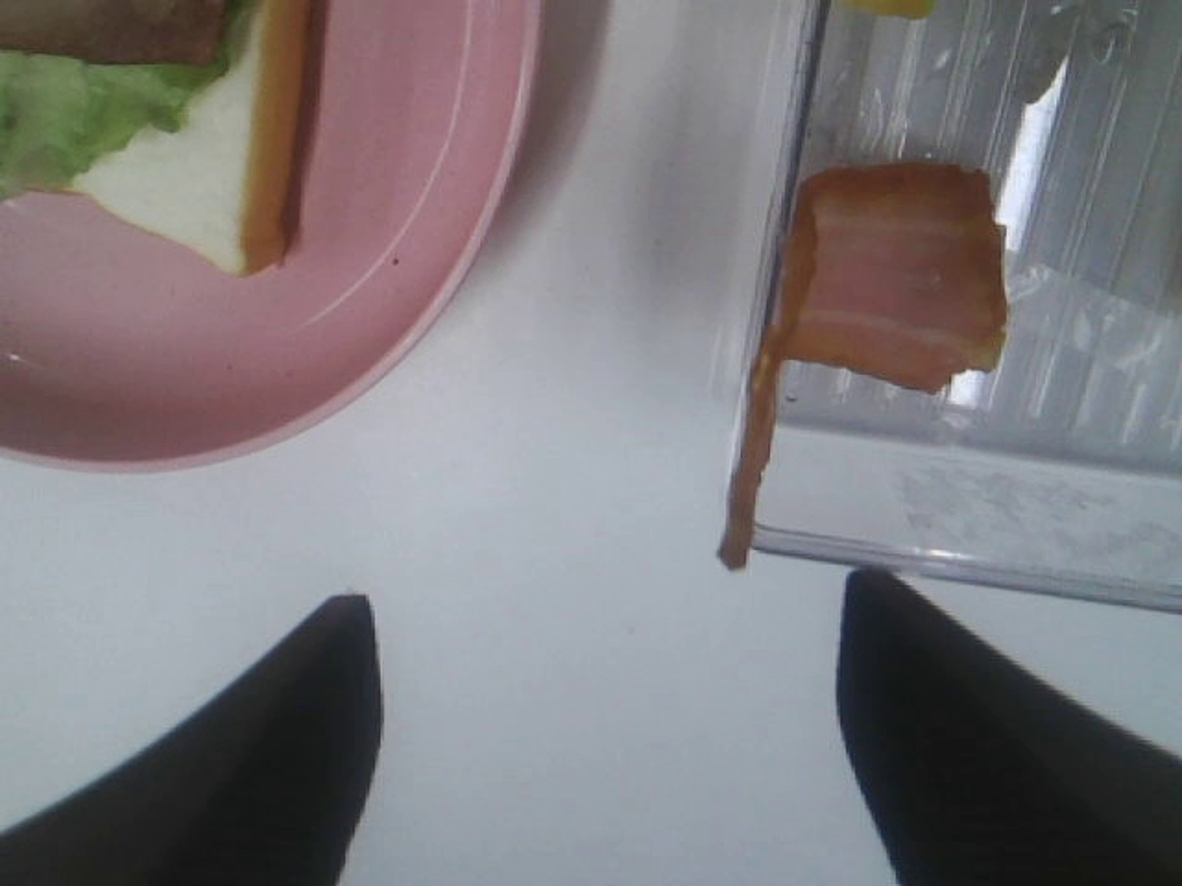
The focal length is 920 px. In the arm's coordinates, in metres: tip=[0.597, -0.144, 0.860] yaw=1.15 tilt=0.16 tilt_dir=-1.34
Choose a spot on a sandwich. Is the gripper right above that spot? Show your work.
Sandwich: at (154, 109)
Going straight down, the gripper lands at: (641, 333)
Offset right in the image ≈ -0.099 m
Offset up in the image ≈ 0.051 m
Image right, in the arm's axes = (cos(yaw), sin(yaw)) = (cos(1.15), sin(1.15)) = (0.408, 0.913)
Image up, in the arm's axes = (-sin(yaw), cos(yaw)) = (-0.913, 0.408)
Move = offset right × image right + offset up × image up = -0.099 × (0.408, 0.913) + 0.051 × (-0.913, 0.408) = (-0.087, -0.070) m
Goal = tip + move = (0.597, -0.144) + (-0.087, -0.070) = (0.510, -0.214) m
Distance to move = √((-0.087)² + (-0.070)²) = 0.112 m
Lined up (within 0.02 m)? 0.112 ≥ 0.02, so no
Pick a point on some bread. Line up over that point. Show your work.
Bread: at (204, 185)
Going straight down, the gripper lands at: (641, 333)
Offset right in the image ≈ -0.091 m
Offset up in the image ≈ 0.036 m
Image right, in the arm's axes = (cos(yaw), sin(yaw)) = (cos(1.15), sin(1.15)) = (0.408, 0.913)
Image up, in the arm's axes = (-sin(yaw), cos(yaw)) = (-0.913, 0.408)
Move = offset right × image right + offset up × image up = -0.091 × (0.408, 0.913) + 0.036 × (-0.913, 0.408) = (-0.070, -0.068) m
Goal = tip + move = (0.597, -0.144) + (-0.070, -0.068) = (0.527, -0.212) m
Distance to move = √((-0.070)² + (-0.068)²) = 0.098 m
Lined up before the move (within 0.02 m)? 0.098 ≥ 0.02, so no
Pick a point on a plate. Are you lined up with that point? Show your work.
Plate: at (150, 360)
Going straight down, the gripper lands at: (641, 333)
Offset right in the image ≈ -0.118 m
Offset up in the image ≈ -0.010 m
Image right, in the arm's axes = (cos(yaw), sin(yaw)) = (cos(1.15), sin(1.15)) = (0.408, 0.913)
Image up, in the arm's axes = (-sin(yaw), cos(yaw)) = (-0.913, 0.408)
Move = offset right × image right + offset up × image up = -0.118 × (0.408, 0.913) + (-0.010) × (-0.913, 0.408) = (-0.039, -0.112) m
Goal = tip + move = (0.597, -0.144) + (-0.039, -0.112) = (0.558, -0.256) m
Distance to move = √((-0.039)² + (-0.112)²) = 0.119 m
Lined up (within 0.02 m)? 0.119 ≥ 0.02, so no
